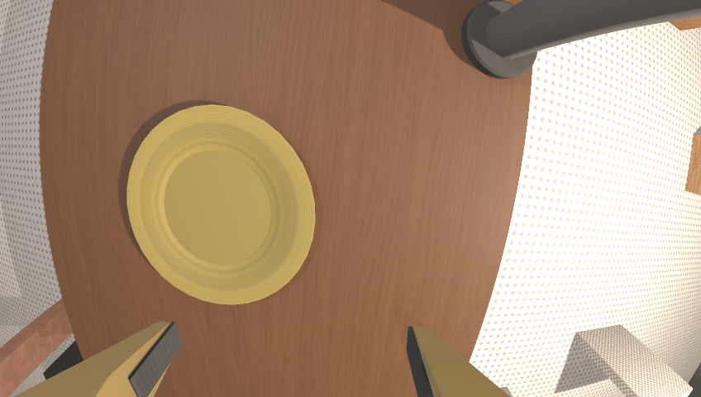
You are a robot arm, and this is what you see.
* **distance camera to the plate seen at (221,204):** 0.340 metres
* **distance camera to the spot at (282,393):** 0.412 metres
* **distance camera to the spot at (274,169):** 0.327 metres
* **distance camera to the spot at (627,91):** 1.161 metres
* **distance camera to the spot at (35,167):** 1.152 metres
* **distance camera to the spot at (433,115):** 0.329 metres
